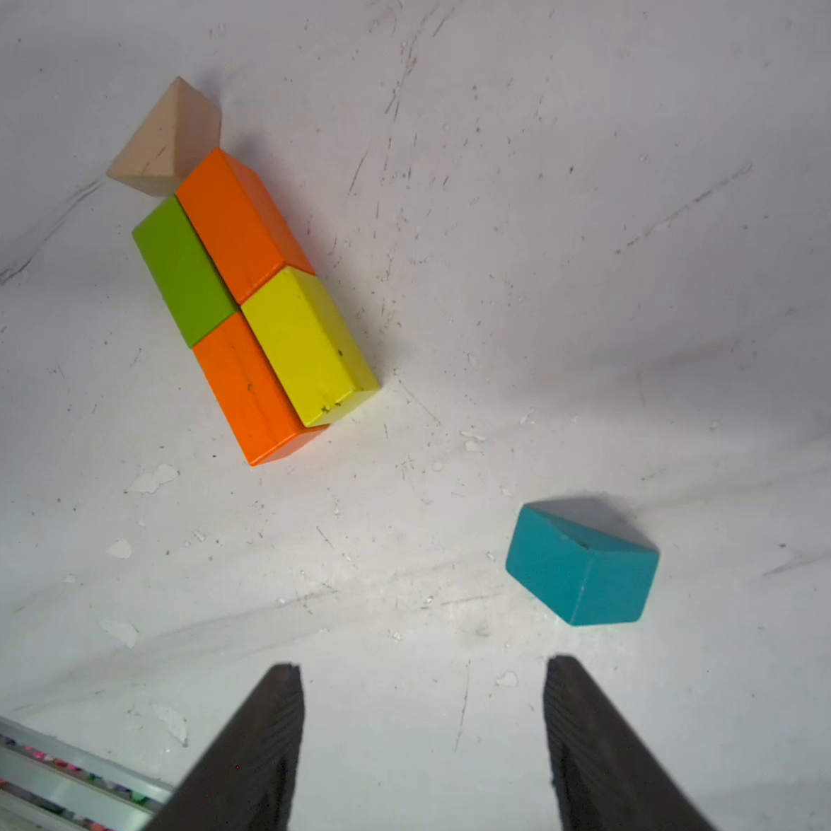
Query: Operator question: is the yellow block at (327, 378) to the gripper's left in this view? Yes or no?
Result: yes
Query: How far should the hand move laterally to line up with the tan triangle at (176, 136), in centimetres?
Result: From here, 11.4 centimetres left.
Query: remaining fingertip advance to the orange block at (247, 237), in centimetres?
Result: 15.6 centimetres more.
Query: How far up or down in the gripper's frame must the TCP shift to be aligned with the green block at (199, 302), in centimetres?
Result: It's 3.3 centimetres up.
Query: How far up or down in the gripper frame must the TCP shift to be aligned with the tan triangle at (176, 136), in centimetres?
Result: Shift 9.7 centimetres up.
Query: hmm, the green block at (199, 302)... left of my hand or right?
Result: Easy: left.
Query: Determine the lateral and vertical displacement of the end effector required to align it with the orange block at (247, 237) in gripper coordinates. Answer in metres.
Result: It's 0.078 metres left and 0.059 metres up.
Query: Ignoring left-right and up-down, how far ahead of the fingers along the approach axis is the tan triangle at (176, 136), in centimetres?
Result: The tan triangle at (176, 136): 18.4 centimetres.
